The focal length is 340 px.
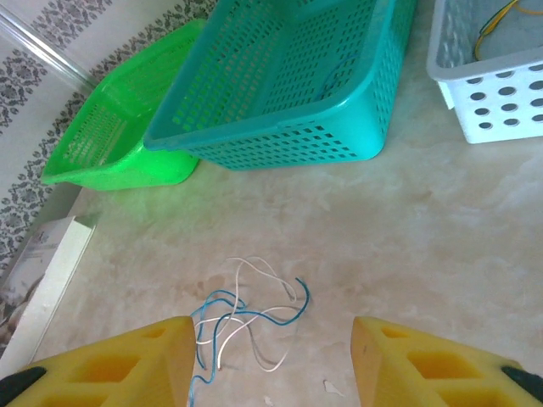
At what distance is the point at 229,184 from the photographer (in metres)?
0.41

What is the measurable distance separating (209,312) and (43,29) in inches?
29.73

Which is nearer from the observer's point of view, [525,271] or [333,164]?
[525,271]

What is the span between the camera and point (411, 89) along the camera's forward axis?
1.018ft

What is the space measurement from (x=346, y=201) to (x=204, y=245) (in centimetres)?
17.4

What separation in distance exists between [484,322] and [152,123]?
34.5cm

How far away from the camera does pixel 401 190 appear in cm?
26.7

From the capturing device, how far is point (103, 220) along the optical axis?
583 mm

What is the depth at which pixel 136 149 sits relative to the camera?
15.10 inches

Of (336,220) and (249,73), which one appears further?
(249,73)

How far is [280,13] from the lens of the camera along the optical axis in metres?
0.48

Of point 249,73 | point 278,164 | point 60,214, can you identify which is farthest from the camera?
point 60,214

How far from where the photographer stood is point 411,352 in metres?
0.07

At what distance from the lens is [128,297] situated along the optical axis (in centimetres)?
42.1

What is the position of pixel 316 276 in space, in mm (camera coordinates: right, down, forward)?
(36, 57, 274)

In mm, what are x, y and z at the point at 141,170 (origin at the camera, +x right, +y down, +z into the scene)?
(-163, -45, 416)

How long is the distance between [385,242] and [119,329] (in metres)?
0.33
